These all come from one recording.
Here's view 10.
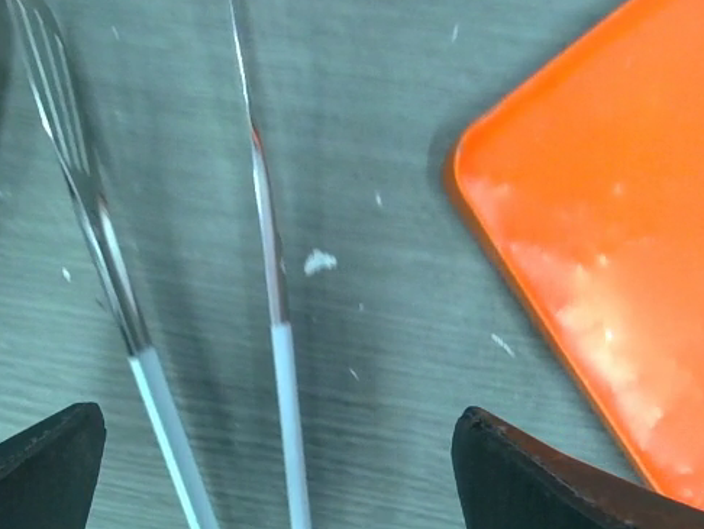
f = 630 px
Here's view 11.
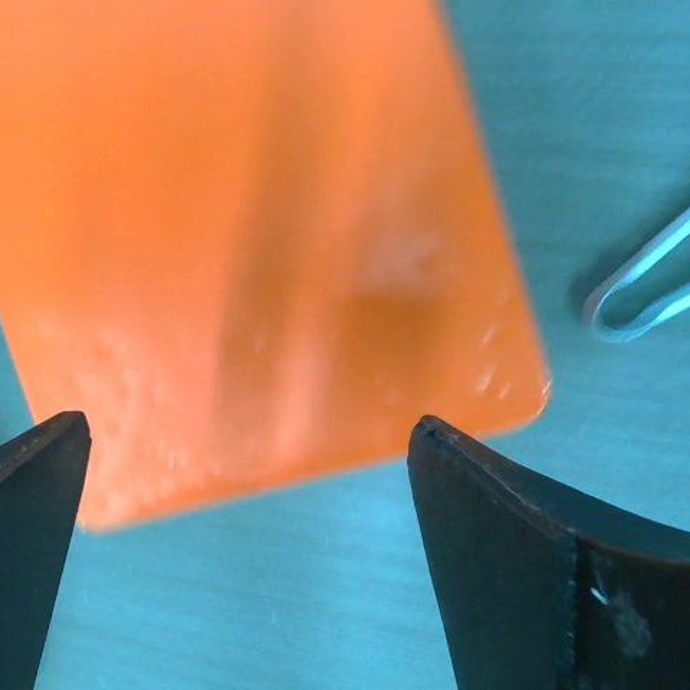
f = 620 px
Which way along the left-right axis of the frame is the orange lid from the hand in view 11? Left.
